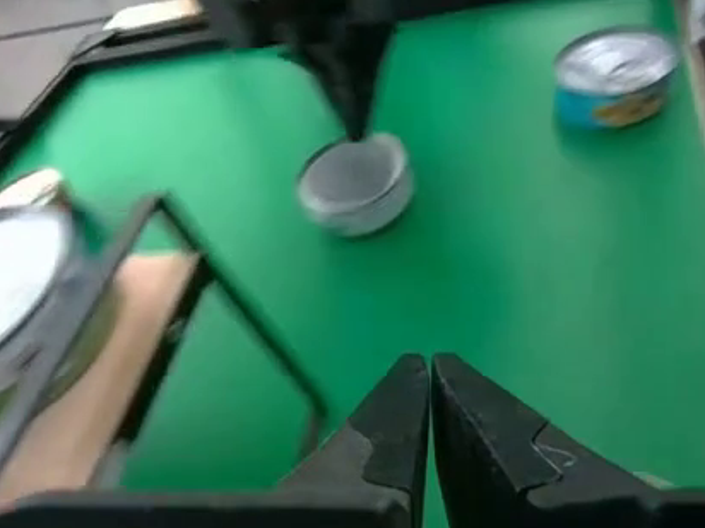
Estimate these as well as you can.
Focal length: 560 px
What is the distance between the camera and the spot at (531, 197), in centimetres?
38.7 centimetres
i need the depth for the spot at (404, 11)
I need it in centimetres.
29.8 centimetres
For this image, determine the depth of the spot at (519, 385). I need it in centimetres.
30.3 centimetres
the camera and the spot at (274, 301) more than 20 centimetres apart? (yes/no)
Yes
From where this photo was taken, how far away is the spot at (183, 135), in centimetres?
58.3 centimetres
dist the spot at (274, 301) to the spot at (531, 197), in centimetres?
19.6 centimetres
